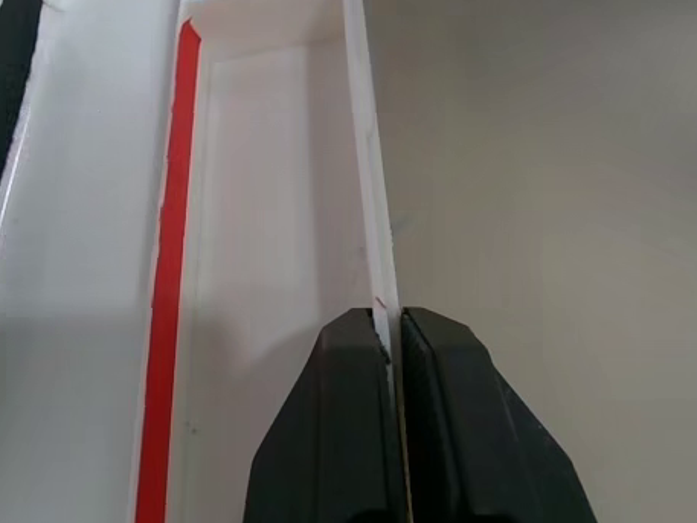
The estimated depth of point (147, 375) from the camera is 11 cm.
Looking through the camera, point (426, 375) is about 7 cm away.
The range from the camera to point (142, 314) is 12 cm.
